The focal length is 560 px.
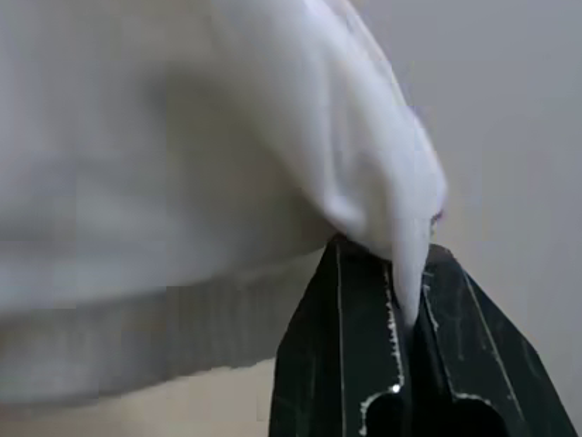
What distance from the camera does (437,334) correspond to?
0.212 ft

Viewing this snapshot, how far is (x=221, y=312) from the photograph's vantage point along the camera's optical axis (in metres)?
0.10

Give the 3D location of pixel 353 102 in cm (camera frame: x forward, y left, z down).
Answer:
(6.7, -0.8, -1.4)

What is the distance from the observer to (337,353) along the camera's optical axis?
0.06 meters

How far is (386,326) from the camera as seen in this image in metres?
0.07

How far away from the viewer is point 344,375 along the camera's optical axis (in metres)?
0.06

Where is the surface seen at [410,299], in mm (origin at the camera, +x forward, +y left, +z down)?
(69, -15, 10)

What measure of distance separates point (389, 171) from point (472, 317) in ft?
0.07

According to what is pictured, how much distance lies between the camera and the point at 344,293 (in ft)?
0.23

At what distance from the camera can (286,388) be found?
0.205 feet

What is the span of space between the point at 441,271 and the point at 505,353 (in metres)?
0.01

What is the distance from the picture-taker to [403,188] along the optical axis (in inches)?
2.69

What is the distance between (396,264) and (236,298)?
4.1 centimetres

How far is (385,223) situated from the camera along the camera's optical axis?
0.230 feet

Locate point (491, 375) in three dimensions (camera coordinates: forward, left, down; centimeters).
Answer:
(6.1, -2.2, 1.8)
